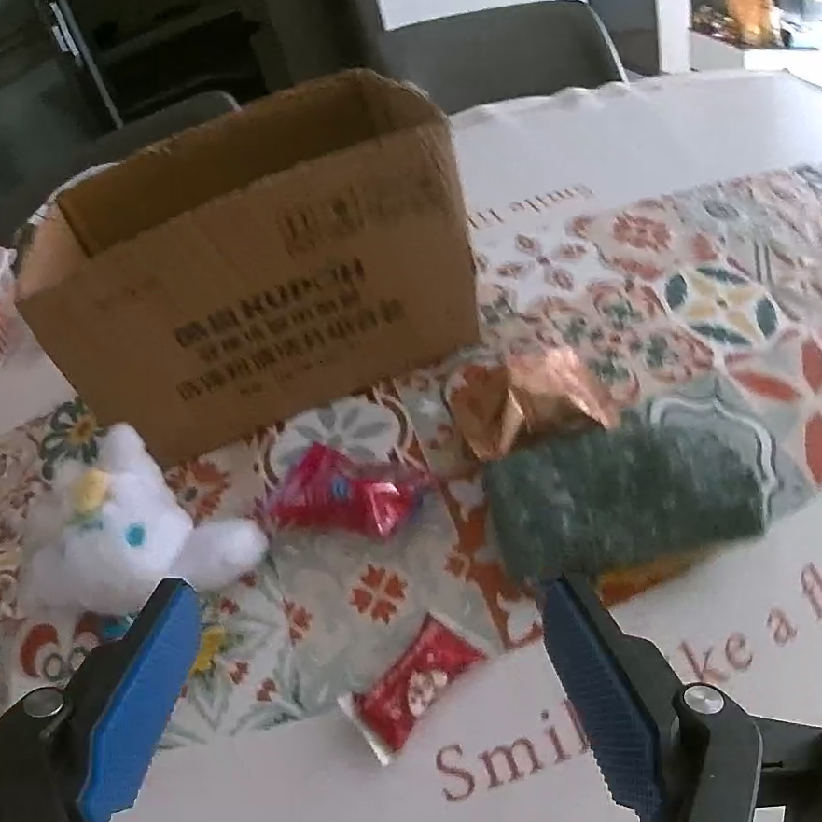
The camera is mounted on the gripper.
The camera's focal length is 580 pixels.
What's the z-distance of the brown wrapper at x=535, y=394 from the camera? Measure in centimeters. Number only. 27.8
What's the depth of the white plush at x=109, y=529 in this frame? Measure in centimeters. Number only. 25.9
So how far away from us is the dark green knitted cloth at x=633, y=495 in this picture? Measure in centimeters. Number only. 24.1
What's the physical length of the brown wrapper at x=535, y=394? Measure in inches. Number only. 3.3
